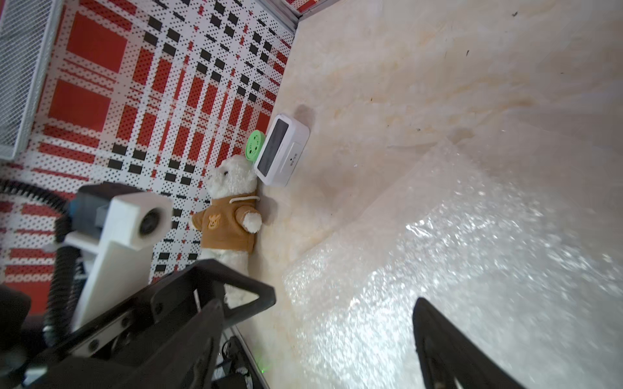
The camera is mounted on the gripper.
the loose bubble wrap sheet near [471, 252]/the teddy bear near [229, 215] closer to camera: The loose bubble wrap sheet.
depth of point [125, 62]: 43.6 centimetres.
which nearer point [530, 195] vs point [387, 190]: Point [530, 195].
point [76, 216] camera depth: 14.3 centimetres.
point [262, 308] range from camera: 20.8 centimetres.
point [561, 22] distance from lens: 20.7 centimetres.
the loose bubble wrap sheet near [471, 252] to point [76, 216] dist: 32.2 centimetres.
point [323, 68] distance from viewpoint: 46.7 centimetres.
